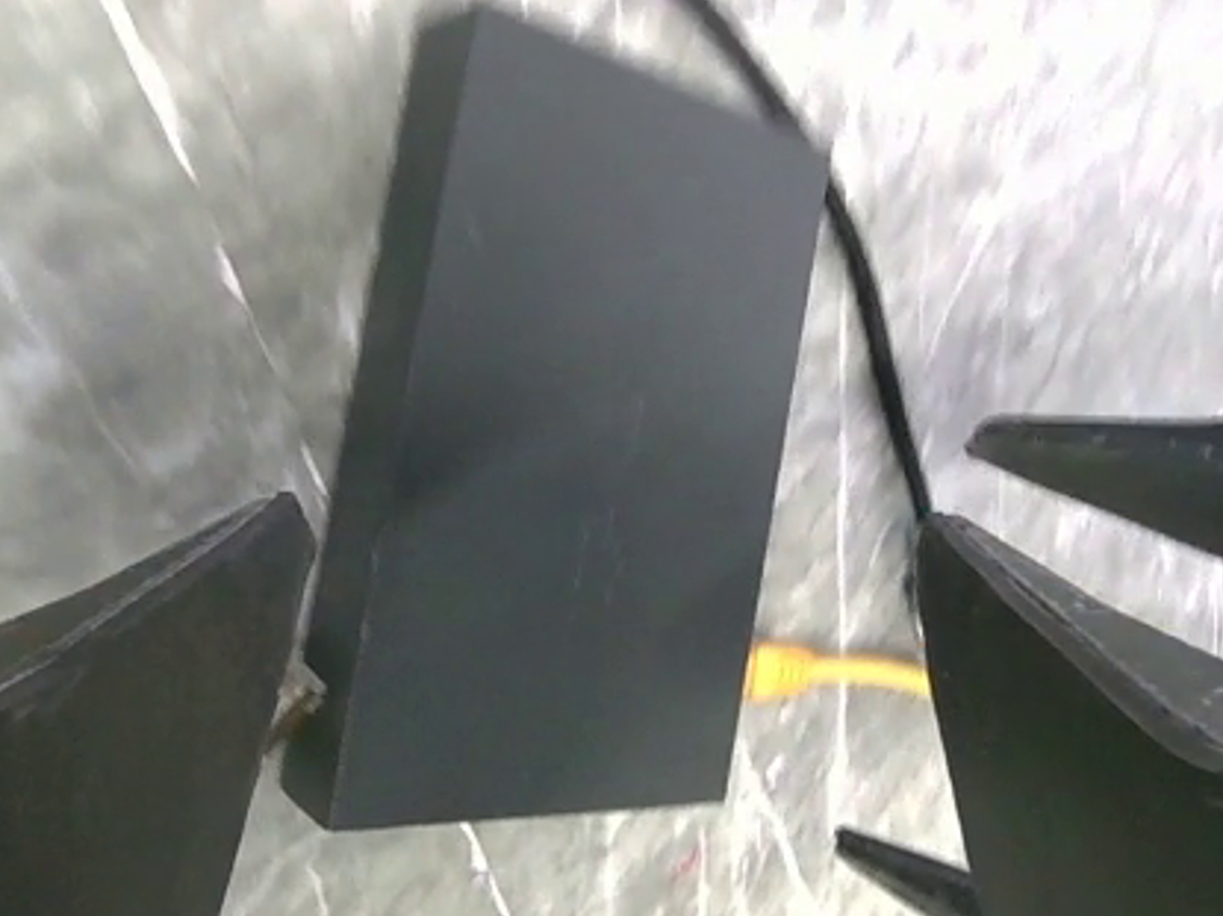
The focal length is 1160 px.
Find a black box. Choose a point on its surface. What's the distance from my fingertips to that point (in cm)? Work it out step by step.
Where the fingertips would meet: at (607, 533), depth ≈ 14.9 cm
Black box: at (587, 298), depth ≈ 23.6 cm
Forward = object depth − fingertip depth = 23.6 − 14.9 = 8.7 cm
Right of the fingertips ≈ -0.7 cm
Down from the fingertips ≈ -3.8 cm
Straight-line distance = √(forward² + right² + down²) = √(8.7² + (-0.7)² + (-3.8)²) = 9.5 cm
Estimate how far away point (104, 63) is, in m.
0.20
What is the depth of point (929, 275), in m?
0.34
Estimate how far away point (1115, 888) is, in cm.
8.5
